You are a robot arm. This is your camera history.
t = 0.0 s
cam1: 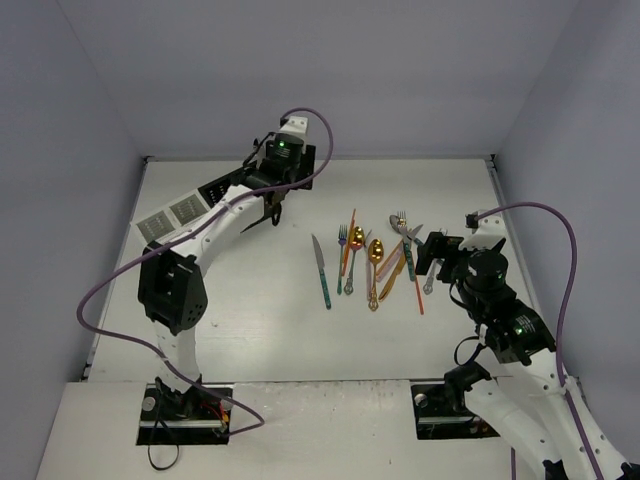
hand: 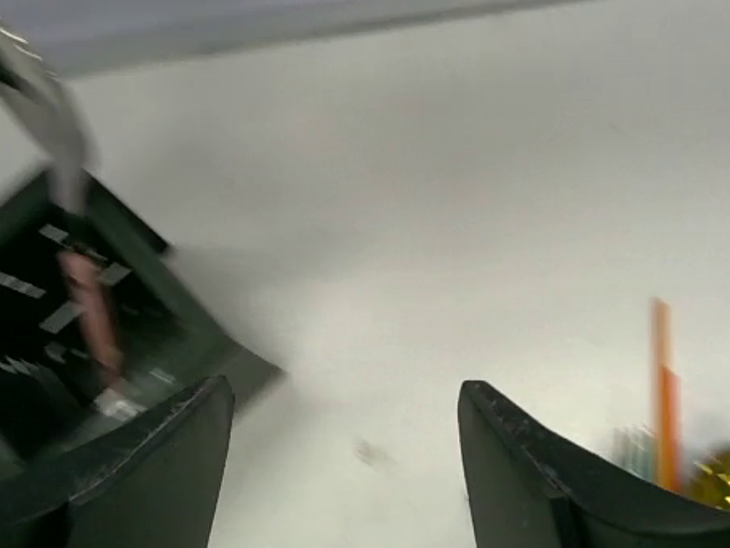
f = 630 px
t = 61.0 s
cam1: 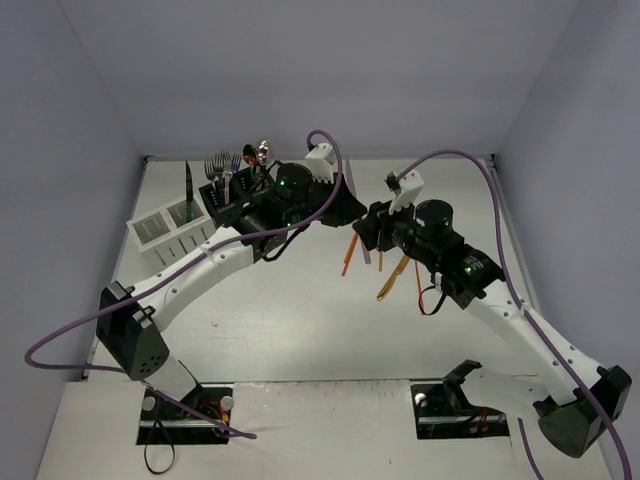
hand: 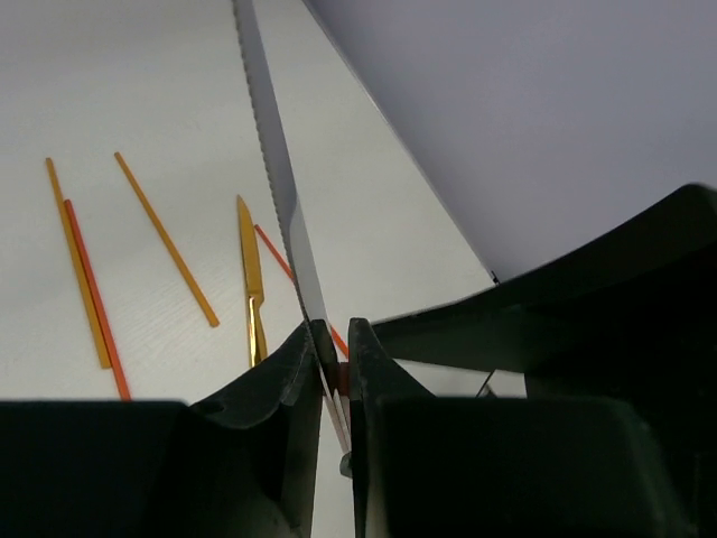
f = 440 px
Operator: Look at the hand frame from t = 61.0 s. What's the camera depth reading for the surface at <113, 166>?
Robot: 40.0 cm
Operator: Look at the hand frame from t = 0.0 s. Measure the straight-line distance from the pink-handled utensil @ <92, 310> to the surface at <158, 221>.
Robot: 12.7 cm
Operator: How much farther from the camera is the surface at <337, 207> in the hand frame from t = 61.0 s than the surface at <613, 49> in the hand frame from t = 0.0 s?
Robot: 14.0 cm
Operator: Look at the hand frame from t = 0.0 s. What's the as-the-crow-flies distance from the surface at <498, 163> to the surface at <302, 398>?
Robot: 17.9 cm
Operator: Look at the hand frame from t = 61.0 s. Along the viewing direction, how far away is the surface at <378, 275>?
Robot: 54.3 cm
